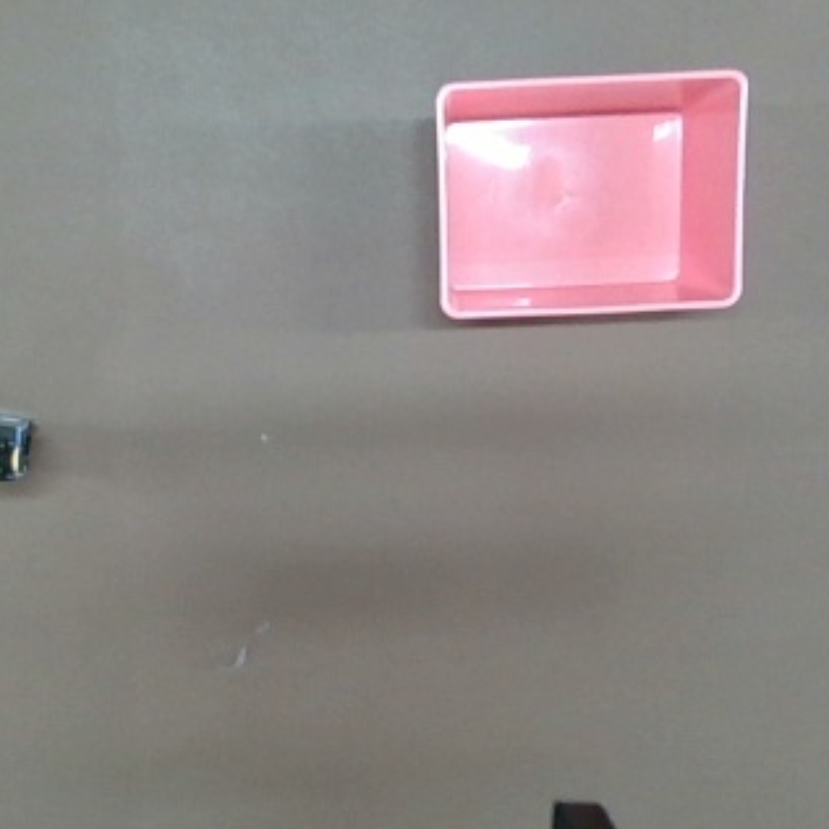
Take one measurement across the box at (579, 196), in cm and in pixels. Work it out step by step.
Actual size ~ 15.4 cm
Edges: (437, 201), (742, 191)
Apparent size = sqrt((742 - 437)**2 + (201 - 191)**2) = 305 px
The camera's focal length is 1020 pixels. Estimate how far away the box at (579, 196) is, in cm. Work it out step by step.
Distance = focal length * actual size / apparent size = 1020 * 15.4 / 305 = 51.5 cm
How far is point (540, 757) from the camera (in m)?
0.61
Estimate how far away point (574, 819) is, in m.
0.14
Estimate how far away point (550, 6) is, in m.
0.53
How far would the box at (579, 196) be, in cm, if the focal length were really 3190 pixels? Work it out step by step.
Distance = focal length * actual size / apparent size = 3190 * 15.4 / 305 = 161.1 cm
